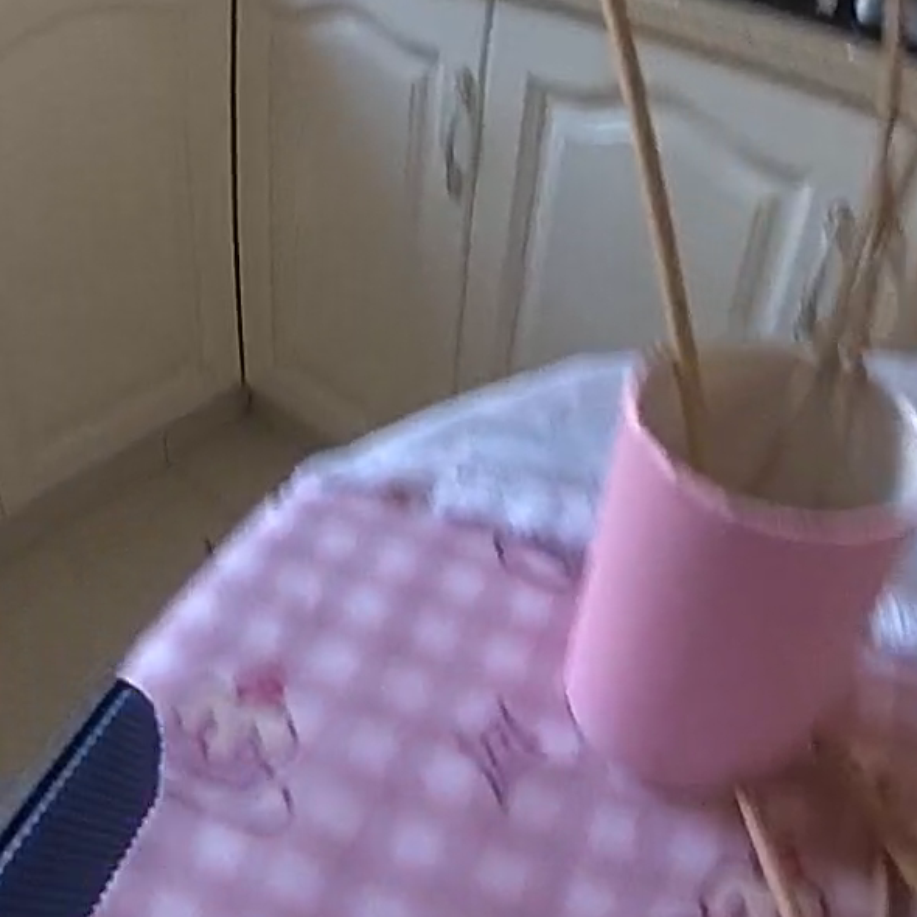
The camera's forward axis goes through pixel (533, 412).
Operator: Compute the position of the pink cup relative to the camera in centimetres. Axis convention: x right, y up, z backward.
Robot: (4.1, -4.6, -21.8)
